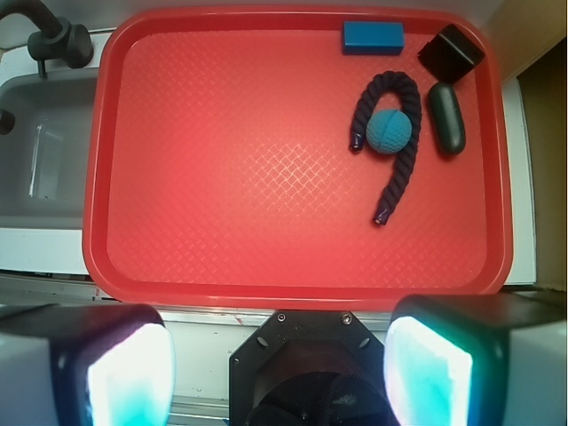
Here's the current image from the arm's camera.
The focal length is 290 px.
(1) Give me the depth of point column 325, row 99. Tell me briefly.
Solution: 31.2 cm.
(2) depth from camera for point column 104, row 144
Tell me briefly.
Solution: Close to 30.3 cm.
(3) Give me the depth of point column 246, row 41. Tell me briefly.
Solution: Roughly 32.3 cm from the viewpoint.
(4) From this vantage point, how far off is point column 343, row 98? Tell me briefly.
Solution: It's roughly 31.2 cm from the lens.
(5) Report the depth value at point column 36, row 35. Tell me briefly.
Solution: Depth: 29.2 cm.
